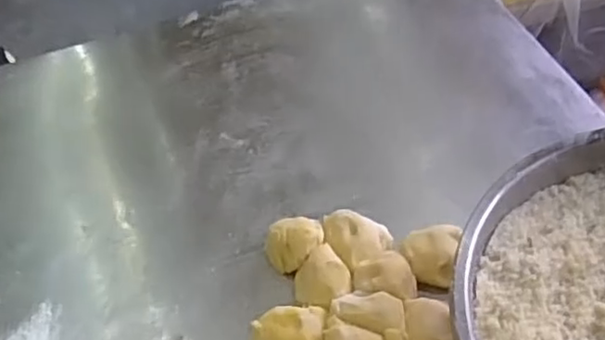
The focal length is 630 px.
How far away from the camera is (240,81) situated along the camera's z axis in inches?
28.44

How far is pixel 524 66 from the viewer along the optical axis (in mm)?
663

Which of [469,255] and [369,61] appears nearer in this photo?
[469,255]

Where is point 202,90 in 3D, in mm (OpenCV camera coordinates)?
(-110, -89, 719)

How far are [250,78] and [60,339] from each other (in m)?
0.336

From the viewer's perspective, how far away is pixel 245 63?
740mm

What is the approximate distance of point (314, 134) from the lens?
65.6 centimetres

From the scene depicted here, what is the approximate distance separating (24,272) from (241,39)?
13.88 inches

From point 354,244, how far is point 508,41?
328 millimetres

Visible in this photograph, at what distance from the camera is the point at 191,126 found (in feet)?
2.245

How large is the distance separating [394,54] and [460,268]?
15.21 inches

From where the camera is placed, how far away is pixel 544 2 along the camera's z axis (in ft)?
2.521

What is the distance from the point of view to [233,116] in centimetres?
68.7

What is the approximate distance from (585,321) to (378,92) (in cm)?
37.1

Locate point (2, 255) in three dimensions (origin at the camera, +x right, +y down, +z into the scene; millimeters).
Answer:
(-274, 78, 609)

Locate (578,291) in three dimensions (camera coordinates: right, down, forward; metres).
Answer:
(0.182, 0.080, 0.401)

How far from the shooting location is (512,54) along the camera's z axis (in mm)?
678

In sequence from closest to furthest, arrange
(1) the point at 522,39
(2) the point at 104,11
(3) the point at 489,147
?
(3) the point at 489,147 < (1) the point at 522,39 < (2) the point at 104,11

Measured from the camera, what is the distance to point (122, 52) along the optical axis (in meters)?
2.238

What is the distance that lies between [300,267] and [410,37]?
0.341 m

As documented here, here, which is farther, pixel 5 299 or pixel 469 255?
pixel 5 299

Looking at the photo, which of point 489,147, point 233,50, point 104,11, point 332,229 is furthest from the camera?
point 104,11

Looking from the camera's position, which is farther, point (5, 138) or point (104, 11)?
point (104, 11)
